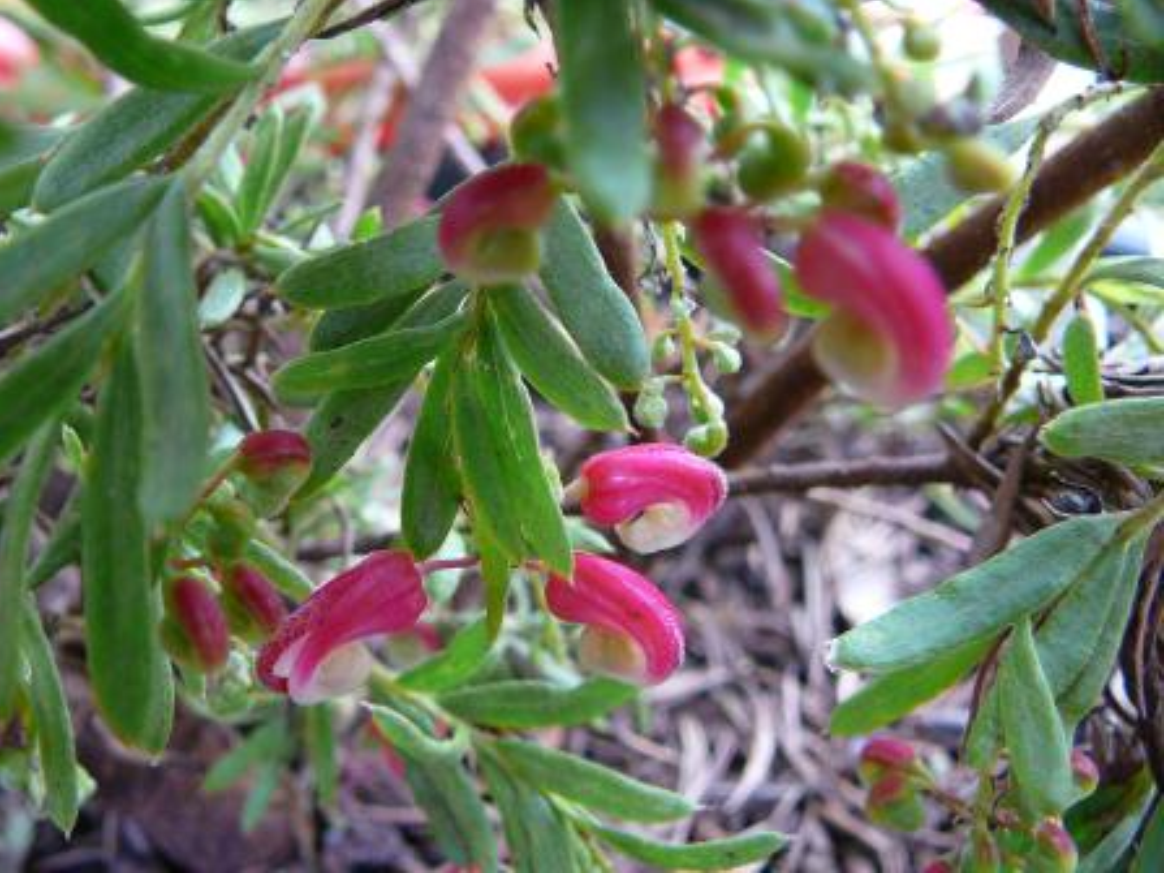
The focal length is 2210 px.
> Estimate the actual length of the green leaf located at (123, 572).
approx. 2.6 cm
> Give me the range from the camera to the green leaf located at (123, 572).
approx. 14.5 cm
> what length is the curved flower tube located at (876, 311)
approx. 1.2 cm
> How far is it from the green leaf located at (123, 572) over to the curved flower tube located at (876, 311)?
approx. 5.2 cm
